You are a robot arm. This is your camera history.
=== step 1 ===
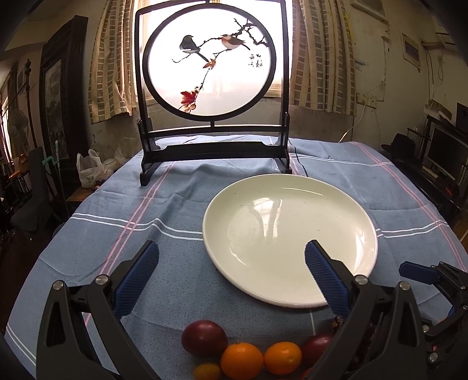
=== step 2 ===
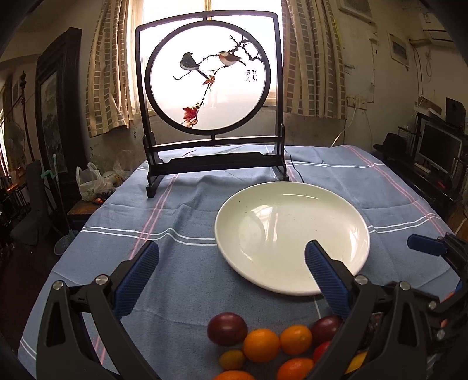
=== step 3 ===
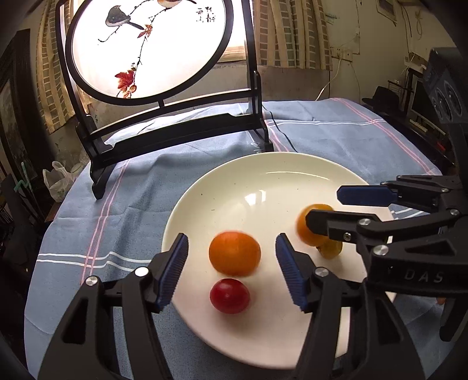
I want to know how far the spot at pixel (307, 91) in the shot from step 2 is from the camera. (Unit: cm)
Approximately 78.1cm
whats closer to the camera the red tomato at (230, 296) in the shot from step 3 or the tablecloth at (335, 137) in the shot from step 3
The red tomato
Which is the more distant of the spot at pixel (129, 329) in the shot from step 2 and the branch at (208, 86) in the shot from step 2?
The branch at (208, 86) in the shot from step 2
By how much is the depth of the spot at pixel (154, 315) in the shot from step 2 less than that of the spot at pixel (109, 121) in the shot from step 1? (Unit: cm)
89.5cm
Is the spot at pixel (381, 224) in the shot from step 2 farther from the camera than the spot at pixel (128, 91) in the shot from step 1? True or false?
False
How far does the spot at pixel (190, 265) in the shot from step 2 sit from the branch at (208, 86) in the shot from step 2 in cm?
Approximately 37.5cm
